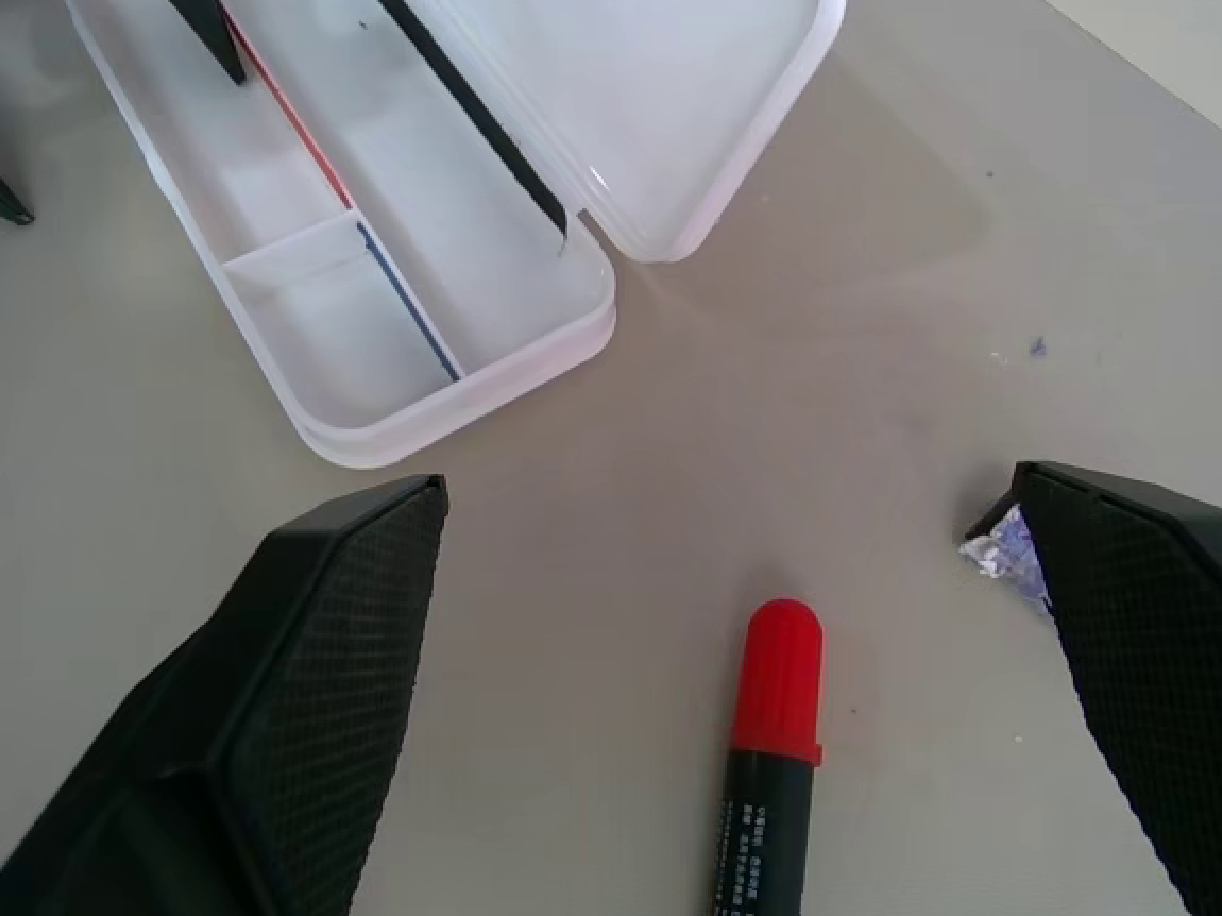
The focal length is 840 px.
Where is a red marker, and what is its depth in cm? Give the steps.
Location: (776, 755)
Endpoints: (730, 762), (812, 773)
Span in pixels = sqrt((812 - 730)^2 + (773 - 762)^2) = 83 px
True span: about 1.7 cm
Depth = focal length * true span / span in pixels = 840 * 1.7 / 83 = 17.2 cm
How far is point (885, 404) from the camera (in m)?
0.22
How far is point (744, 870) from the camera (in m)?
0.17
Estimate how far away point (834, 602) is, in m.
0.20
